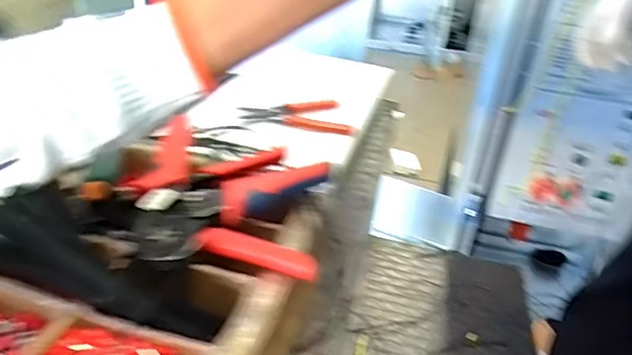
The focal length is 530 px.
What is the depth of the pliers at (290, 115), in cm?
72.5
